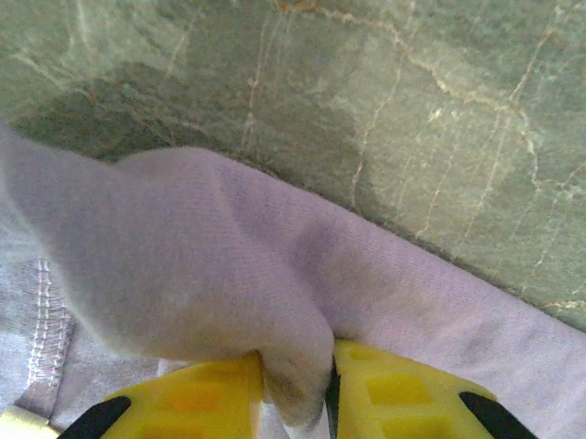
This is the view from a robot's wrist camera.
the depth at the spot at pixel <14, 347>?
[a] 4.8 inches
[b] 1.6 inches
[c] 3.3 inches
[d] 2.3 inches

c

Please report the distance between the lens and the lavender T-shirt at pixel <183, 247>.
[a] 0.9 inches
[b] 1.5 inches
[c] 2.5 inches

c

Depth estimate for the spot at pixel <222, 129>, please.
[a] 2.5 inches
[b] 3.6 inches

a

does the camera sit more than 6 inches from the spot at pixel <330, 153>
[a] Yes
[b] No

b

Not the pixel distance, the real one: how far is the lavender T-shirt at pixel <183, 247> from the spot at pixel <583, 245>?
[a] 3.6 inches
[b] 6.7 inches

a

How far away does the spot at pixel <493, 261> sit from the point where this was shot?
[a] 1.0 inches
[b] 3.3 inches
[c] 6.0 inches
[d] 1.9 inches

b

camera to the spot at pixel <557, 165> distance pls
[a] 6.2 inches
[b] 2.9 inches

b

